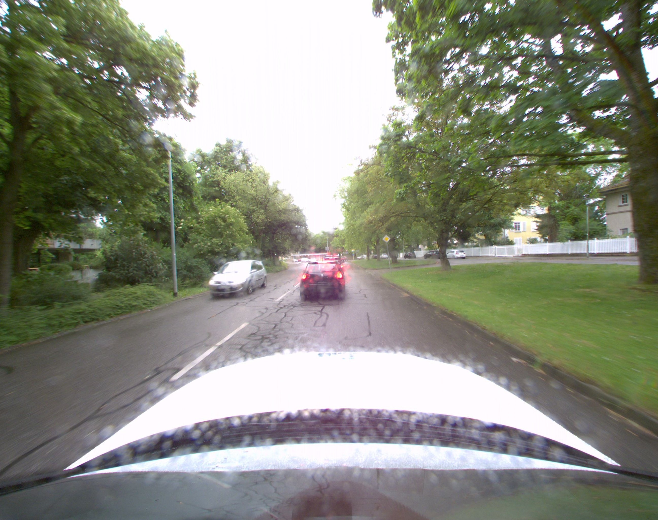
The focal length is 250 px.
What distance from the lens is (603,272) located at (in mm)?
10194

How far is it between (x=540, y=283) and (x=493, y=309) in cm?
467

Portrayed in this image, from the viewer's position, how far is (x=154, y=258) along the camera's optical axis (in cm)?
1115

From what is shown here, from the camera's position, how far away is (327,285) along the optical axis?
8879 millimetres

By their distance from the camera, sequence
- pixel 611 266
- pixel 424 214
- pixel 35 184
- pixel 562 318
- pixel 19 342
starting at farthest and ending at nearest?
pixel 424 214 → pixel 611 266 → pixel 35 184 → pixel 19 342 → pixel 562 318

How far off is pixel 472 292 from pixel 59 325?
40.0 ft

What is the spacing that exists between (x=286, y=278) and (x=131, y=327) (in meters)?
13.3

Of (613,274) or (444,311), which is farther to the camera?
(613,274)

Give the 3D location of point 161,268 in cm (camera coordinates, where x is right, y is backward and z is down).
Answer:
(-792, -1133, 47)

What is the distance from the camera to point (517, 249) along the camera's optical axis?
3248 cm

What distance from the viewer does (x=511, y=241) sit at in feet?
126

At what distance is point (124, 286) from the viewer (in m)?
10.9

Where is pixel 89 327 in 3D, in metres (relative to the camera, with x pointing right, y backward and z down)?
(-6.79, -6.84, 1.90)

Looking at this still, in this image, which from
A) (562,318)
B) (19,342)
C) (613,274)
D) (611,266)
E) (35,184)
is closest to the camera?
(562,318)

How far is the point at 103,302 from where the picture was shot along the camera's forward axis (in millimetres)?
7685

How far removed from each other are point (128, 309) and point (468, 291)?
11880 mm

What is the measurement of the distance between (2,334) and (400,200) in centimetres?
1224

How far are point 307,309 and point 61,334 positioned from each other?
6.12 metres

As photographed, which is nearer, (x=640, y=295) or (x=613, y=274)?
(x=640, y=295)

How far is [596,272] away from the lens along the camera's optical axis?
34.1ft

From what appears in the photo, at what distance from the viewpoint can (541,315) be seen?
521 cm

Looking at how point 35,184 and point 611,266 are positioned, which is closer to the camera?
point 35,184

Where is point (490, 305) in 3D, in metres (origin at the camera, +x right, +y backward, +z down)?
(4.18, -6.55, 1.24)
